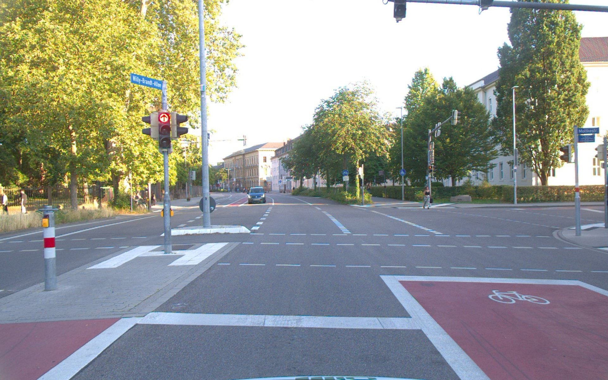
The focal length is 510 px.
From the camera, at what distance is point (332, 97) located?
179 ft

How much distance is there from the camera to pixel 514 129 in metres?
39.9

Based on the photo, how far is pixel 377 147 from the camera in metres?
53.4

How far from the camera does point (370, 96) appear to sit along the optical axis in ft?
151

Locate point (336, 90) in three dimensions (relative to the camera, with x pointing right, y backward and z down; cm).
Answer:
(279, -5181, -935)

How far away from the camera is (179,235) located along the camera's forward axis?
17.3 metres

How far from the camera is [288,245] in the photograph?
1361cm

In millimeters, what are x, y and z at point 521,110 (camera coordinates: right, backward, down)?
(17607, -42376, -6083)

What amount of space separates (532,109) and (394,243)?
33.4 m

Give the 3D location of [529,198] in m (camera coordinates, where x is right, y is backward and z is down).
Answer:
(17.35, -40.17, 0.85)

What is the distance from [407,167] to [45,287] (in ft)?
163

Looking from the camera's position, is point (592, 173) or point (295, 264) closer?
point (295, 264)

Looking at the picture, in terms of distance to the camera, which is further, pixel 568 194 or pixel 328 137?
pixel 328 137

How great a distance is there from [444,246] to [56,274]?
941cm

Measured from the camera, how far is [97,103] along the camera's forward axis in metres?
28.6

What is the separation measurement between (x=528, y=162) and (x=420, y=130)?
9975 mm

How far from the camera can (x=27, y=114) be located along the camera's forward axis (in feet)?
88.2

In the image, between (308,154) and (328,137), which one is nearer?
(328,137)

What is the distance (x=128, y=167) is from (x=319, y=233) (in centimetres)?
2664

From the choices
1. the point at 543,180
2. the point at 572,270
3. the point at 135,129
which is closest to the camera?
the point at 572,270

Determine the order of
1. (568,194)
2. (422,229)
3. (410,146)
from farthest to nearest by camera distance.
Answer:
1. (410,146)
2. (568,194)
3. (422,229)

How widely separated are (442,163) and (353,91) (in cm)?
1086

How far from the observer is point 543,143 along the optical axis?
4424cm
